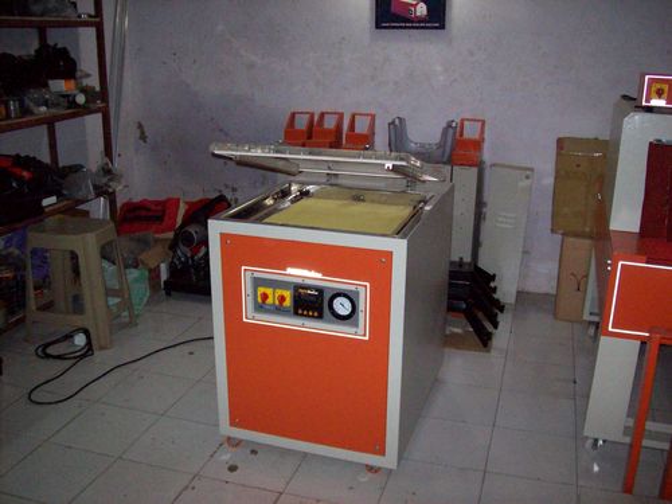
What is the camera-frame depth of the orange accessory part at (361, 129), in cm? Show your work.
Opposite edges: (358, 111), (358, 150)
True span parallel to the image plane ≈ 19.5 cm
Apparent span = 150 - 111 = 39 px
Focal length ≈ 700 px
Distance from the camera = focal length * true span / apparent span = 700 * 19.5 / 39 = 350.0 cm
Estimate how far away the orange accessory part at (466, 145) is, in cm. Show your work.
Opposite edges: (471, 117), (466, 166)
True span parallel to the image plane ≈ 23.7 cm
Apparent span = sqrt((471 - 466)^2 + (166 - 117)^2) = 49 px
Distance from the camera = focal length * true span / apparent span = 700 * 23.7 / 49 = 338.6 cm
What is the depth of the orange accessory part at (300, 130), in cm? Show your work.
Opposite edges: (298, 110), (298, 146)
True span parallel to the image plane ≈ 18.3 cm
Apparent span = 146 - 110 = 36 px
Distance from the camera = focal length * true span / apparent span = 700 * 18.3 / 36 = 355.8 cm
